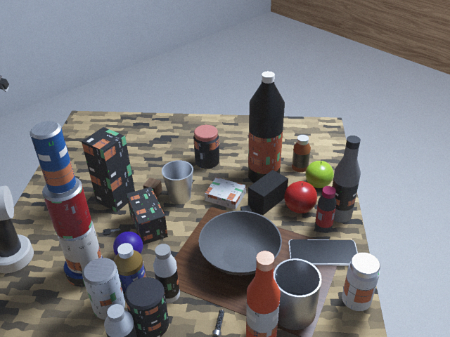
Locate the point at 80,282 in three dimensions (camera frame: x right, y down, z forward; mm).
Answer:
(-311, 246, 1040)

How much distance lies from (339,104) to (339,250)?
229.1 cm

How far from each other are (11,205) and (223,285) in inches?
19.25

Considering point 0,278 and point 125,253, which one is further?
point 0,278

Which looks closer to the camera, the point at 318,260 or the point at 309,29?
the point at 318,260

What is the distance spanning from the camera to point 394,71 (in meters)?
3.596

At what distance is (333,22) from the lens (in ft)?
13.452

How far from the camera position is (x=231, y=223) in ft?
3.772

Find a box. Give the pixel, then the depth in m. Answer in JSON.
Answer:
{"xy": [147, 215], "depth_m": 1.120}

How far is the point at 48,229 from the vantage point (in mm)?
1190

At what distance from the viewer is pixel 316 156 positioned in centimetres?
140.4

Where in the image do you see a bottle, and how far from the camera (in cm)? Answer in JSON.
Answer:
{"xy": [129, 265], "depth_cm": 97.8}

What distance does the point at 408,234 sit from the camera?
2.319 meters

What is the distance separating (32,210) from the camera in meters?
1.244

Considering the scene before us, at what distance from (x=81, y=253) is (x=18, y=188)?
1833mm

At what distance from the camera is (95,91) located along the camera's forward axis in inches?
135.50

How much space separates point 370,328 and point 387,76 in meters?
2.914

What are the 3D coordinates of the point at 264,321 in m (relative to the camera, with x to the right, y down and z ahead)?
(0.072, 0.276, 0.870)

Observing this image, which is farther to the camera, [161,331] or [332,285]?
[332,285]
